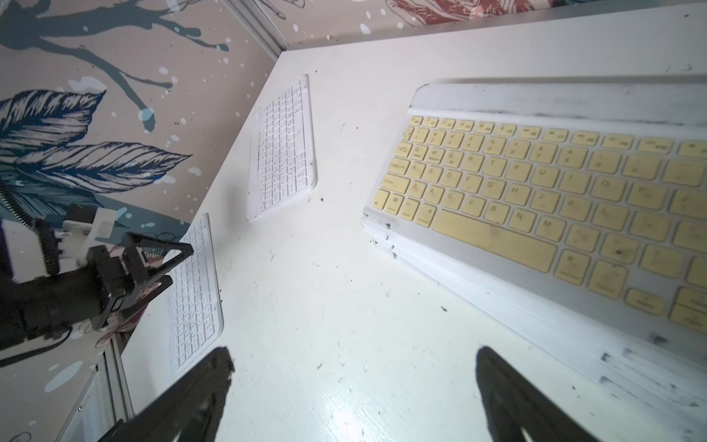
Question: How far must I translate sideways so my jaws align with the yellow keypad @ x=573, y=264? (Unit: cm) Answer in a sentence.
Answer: The side offset from the fingertips to the yellow keypad @ x=573, y=264 works out to 14.0 centimeters right.

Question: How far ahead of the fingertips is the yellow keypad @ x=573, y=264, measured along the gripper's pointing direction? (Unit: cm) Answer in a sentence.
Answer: Along the tool axis, the yellow keypad @ x=573, y=264 sits beyond the tool tip by 6.8 centimeters.

